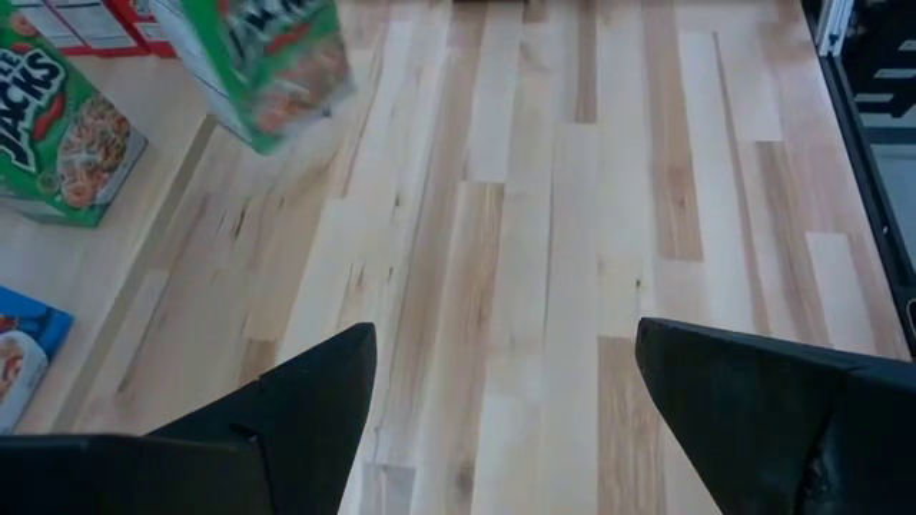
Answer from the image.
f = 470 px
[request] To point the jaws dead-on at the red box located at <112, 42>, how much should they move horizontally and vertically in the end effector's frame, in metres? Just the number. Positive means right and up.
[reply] -0.266, 0.092
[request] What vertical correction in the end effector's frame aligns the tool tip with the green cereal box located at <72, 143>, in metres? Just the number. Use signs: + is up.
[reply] 0.031
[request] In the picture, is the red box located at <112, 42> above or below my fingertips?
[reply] Above
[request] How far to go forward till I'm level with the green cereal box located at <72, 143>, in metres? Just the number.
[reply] 0.165
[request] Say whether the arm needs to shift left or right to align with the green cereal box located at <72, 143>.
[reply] left
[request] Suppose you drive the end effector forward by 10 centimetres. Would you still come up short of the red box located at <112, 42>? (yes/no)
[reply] Yes
